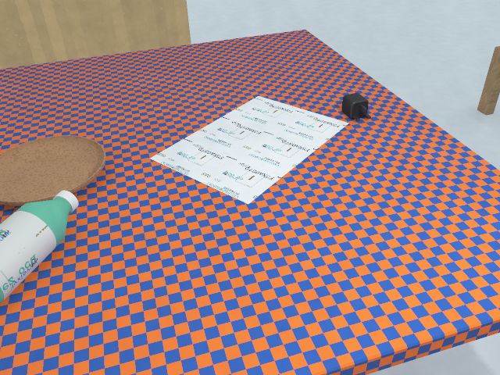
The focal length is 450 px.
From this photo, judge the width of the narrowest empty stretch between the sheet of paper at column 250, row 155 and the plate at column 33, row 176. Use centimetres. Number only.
7.0

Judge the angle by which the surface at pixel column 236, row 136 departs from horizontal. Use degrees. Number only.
0

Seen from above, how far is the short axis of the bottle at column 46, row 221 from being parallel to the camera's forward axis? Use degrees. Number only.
71

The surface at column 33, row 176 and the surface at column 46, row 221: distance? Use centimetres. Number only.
20.6

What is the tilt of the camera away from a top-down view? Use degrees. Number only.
54

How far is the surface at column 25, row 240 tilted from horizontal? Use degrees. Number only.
49

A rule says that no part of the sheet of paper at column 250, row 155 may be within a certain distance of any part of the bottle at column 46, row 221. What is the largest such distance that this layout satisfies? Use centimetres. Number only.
16.4

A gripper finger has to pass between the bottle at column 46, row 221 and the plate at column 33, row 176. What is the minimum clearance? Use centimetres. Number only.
1.9

